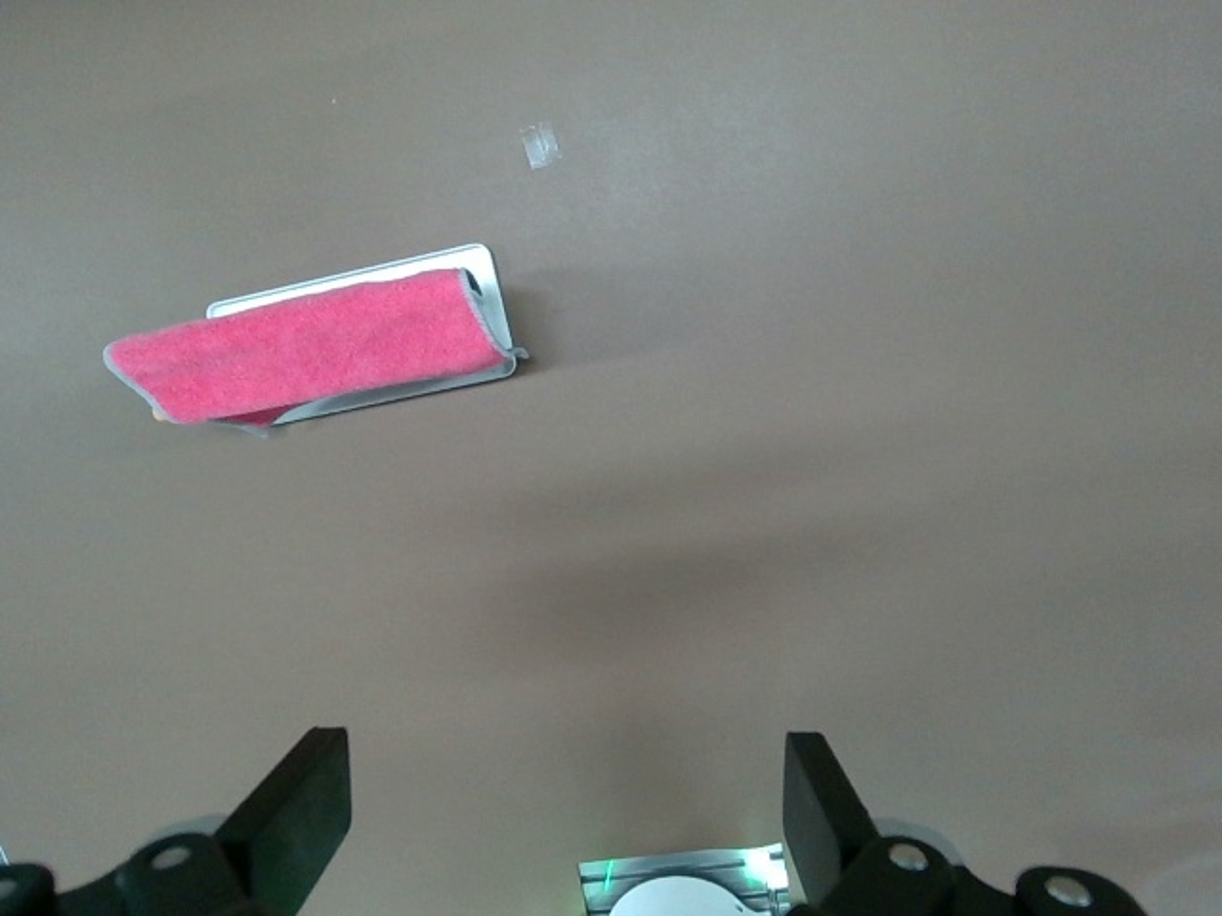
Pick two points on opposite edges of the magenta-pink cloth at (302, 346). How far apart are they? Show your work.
Real size ≈ 6.8 cm
Opposite edges: (292, 300), (314, 397)
Size in pixels = √((314 − 292)² + (397 − 300)²) = 99 px
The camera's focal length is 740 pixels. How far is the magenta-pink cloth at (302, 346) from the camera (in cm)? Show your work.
Depth = focal length × real size / size in pixels = 740 × 6.8 / 99 = 50.8 cm
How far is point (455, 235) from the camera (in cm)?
57.6
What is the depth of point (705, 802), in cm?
67.4
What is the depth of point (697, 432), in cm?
59.8
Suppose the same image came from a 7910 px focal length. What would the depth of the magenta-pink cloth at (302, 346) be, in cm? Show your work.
Depth = focal length × real size / size in pixels = 7910 × 6.8 / 99 = 543.3 cm
